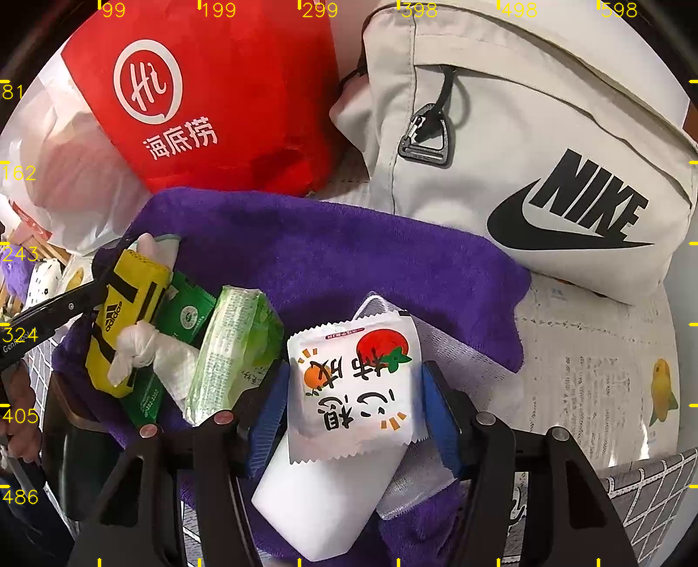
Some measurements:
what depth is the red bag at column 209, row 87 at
Estimated at 4.8 inches.
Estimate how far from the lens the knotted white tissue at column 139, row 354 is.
It's 4.8 inches away.
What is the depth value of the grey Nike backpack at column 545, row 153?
Somewhere near 4.1 inches.
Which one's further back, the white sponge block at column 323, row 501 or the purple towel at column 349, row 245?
The more distant is the purple towel.
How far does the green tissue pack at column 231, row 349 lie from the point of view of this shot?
Maybe 4.4 inches.
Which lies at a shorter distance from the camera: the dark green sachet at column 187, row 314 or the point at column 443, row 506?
The point at column 443, row 506, I think.
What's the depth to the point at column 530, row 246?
Estimated at 5.6 inches.
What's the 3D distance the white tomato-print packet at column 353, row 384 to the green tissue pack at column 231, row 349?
Close to 2.2 inches.
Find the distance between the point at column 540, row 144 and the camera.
Depth: 4.0 inches.
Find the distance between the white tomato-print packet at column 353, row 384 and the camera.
I'd say 4.2 inches.
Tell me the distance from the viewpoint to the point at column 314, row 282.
7.2 inches.
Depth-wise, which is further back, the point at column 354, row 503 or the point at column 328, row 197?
The point at column 328, row 197 is farther.
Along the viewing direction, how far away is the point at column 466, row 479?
About 2.4 inches.
